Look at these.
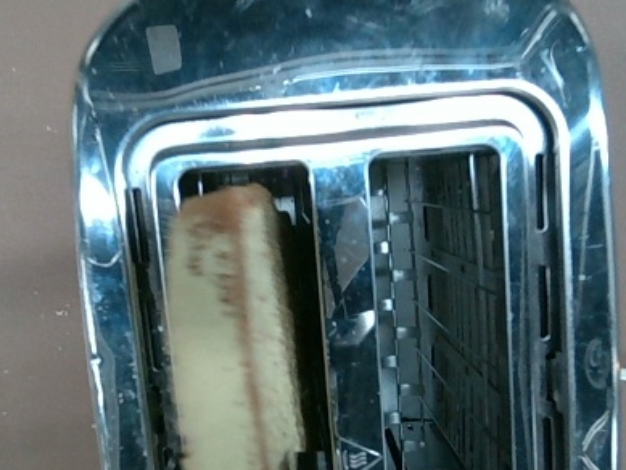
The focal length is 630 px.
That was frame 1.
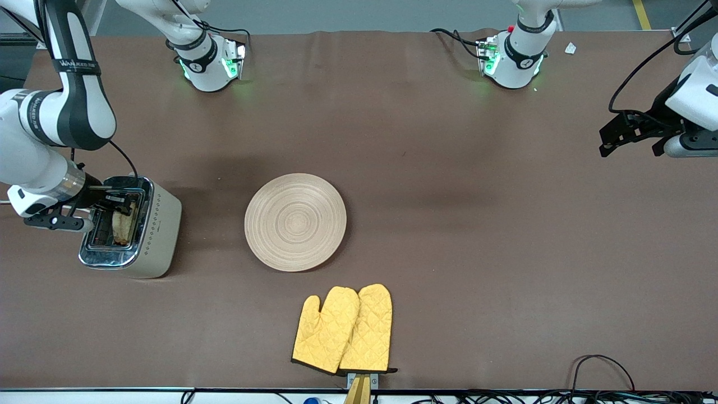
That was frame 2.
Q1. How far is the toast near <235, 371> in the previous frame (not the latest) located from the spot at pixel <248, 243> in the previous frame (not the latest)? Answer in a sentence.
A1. Measured in 3D, the distance from the toast near <235, 371> in the previous frame (not the latest) to the spot at pixel <248, 243> in the previous frame (not the latest) is 3.1 cm.

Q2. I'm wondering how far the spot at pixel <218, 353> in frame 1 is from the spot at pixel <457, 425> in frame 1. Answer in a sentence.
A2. In the real scene, the spot at pixel <457, 425> in frame 1 and the spot at pixel <218, 353> in frame 1 are separated by 13.9 cm, point to point.

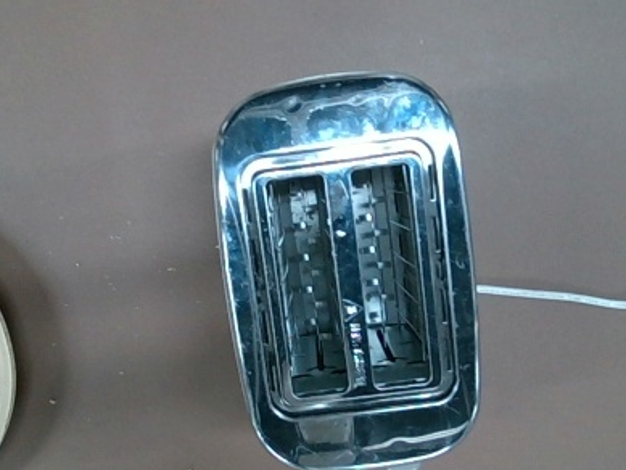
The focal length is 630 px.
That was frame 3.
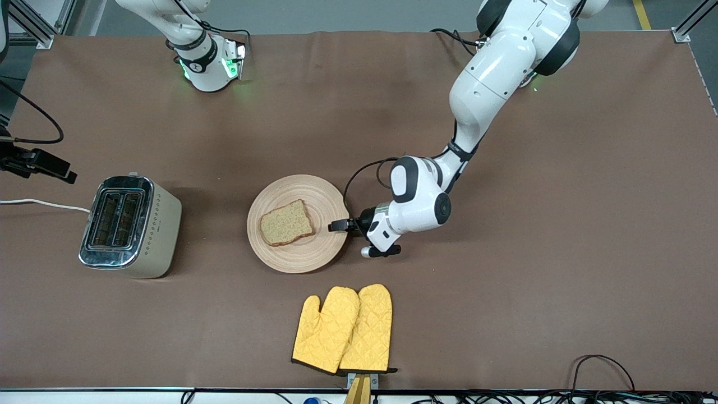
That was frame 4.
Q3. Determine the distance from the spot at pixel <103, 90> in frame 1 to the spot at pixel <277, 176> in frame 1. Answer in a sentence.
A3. Taking depth into account, the spot at pixel <103, 90> in frame 1 and the spot at pixel <277, 176> in frame 1 are 5.3 cm apart.

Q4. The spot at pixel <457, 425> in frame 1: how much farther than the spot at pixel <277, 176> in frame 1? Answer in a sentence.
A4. Seen from the camera, the spot at pixel <457, 425> in frame 1 lies further off than the spot at pixel <277, 176> in frame 1 by about 7.0 cm.

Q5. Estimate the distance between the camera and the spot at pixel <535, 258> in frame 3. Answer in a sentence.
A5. The spot at pixel <535, 258> in frame 3 appears at a camera distance of 56.5 cm.

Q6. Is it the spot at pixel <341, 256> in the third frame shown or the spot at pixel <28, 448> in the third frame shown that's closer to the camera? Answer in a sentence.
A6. The spot at pixel <341, 256> in the third frame shown and the spot at pixel <28, 448> in the third frame shown differ in depth, and the closer of them is the spot at pixel <341, 256> in the third frame shown.

